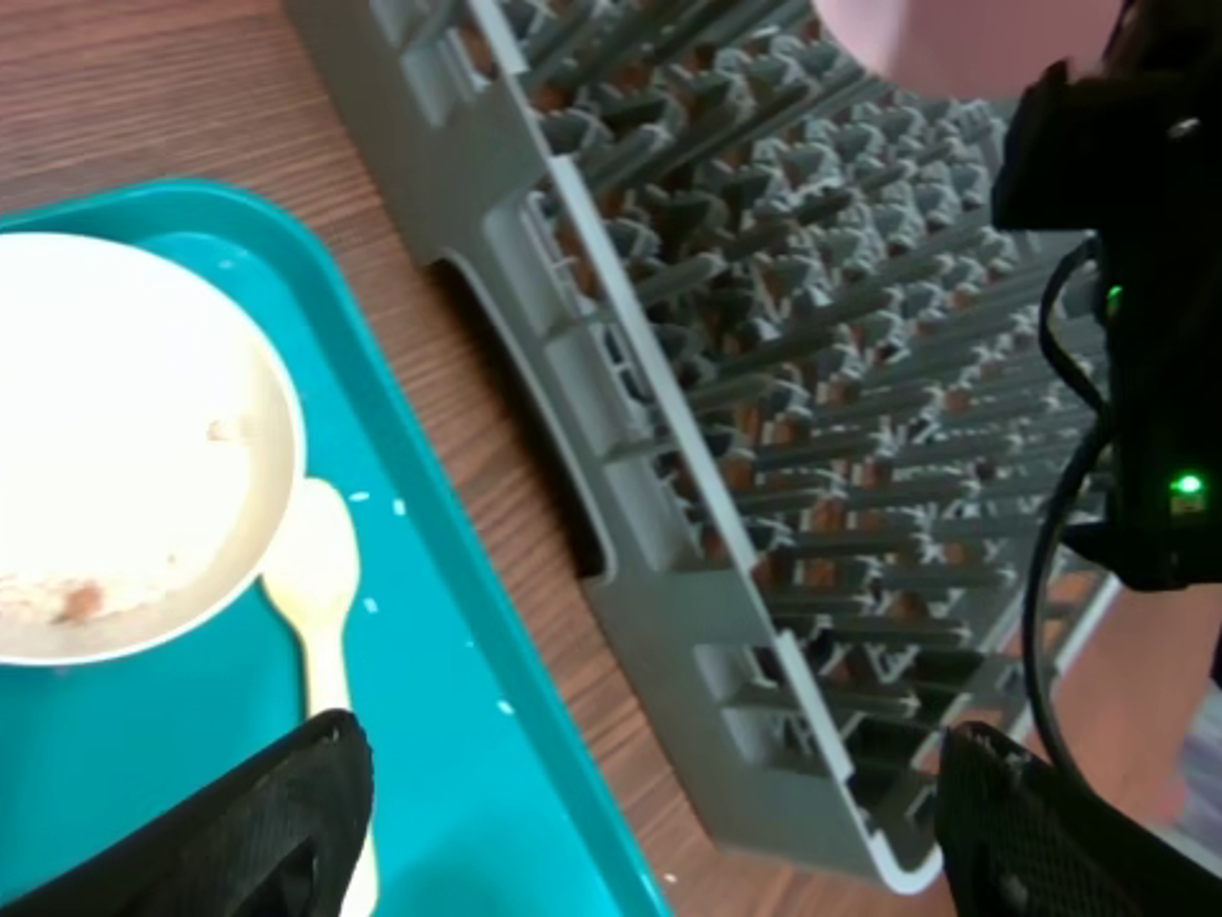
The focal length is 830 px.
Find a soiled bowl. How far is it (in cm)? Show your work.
Position in the image: (75, 421)
Edges: (72, 238), (72, 661)
Span in pixels = 661 - 238 = 423 px
Real span ≈ 12.1 cm
Distance from the camera = focal length × real span / span in pixels = 830 × 12.1 / 423 = 23.7 cm
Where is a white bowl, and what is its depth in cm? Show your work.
Position in the image: (19, 329)
Edges: (72, 238), (72, 661)
Span in pixels = 661 - 238 = 423 px
Real span ≈ 12.1 cm
Distance from the camera = focal length × real span / span in pixels = 830 × 12.1 / 423 = 23.7 cm
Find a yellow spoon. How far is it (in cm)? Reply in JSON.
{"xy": [311, 564], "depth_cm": 29.7}
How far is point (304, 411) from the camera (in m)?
0.312
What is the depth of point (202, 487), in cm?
27.4
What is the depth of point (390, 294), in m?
0.342
